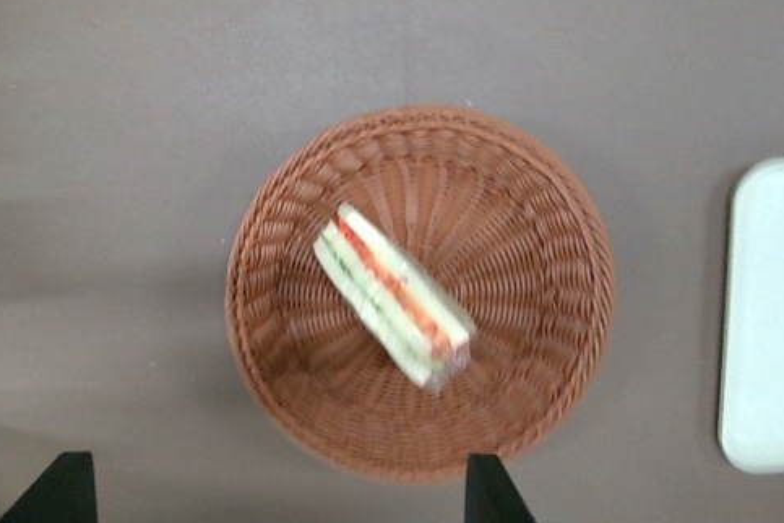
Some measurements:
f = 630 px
Operator: Checking alignment with the sandwich: does the arm go left or right?
Robot: right
Operator: Report the distance the sandwich lies ahead of the fingertips along the gripper's heading.
Robot: 271 mm
Operator: Estimate how much forward motion is left before the fingertips come level with the round reddish-brown basket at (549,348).
Robot: 336 mm
Operator: By how much, and which way, is the round reddish-brown basket off to the side of the gripper?
Robot: right by 190 mm
